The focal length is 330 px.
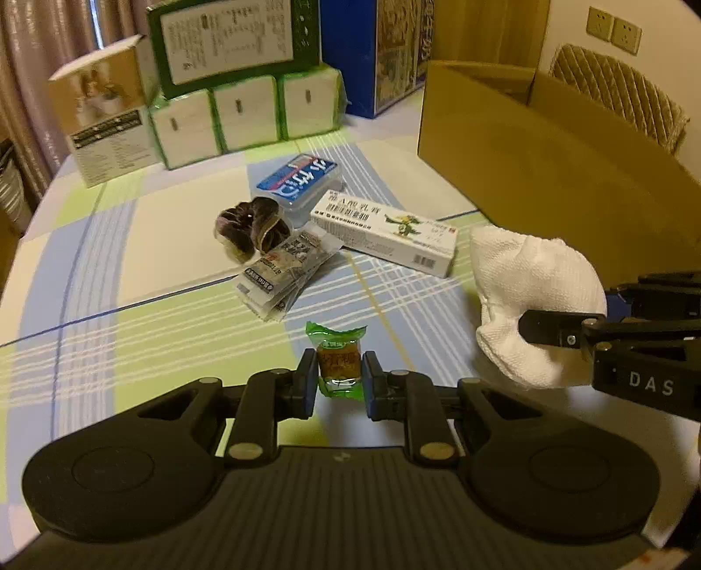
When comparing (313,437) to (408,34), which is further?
(408,34)

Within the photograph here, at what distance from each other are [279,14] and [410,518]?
43.9 cm

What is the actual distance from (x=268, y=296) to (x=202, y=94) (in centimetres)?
28.0

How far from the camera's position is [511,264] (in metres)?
0.16

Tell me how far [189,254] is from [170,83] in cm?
22.2

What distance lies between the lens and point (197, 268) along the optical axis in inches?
10.90

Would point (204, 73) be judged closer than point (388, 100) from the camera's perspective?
Yes

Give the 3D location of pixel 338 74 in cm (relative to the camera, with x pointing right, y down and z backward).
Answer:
(-0.5, -27.0, -37.3)

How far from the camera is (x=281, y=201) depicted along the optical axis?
29.0 centimetres

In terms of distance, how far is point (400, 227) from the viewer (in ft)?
0.89

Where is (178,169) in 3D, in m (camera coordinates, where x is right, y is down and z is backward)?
(-0.219, -0.146, -0.385)

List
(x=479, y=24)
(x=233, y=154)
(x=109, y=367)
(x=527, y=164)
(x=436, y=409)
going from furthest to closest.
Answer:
1. (x=479, y=24)
2. (x=233, y=154)
3. (x=527, y=164)
4. (x=109, y=367)
5. (x=436, y=409)

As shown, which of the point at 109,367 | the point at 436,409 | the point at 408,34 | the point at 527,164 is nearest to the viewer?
the point at 436,409

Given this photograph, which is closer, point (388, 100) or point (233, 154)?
point (233, 154)

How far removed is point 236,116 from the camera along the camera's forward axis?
369 mm

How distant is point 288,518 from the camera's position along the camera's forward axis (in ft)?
0.14

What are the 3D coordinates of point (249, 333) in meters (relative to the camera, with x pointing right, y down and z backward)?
(-0.069, 0.041, -0.237)

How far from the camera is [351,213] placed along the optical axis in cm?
28.2

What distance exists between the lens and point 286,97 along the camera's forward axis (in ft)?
1.23

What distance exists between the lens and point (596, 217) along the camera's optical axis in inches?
7.55

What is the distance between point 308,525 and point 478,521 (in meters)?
0.03

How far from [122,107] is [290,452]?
1.502 feet

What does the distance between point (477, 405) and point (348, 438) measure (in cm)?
13.1
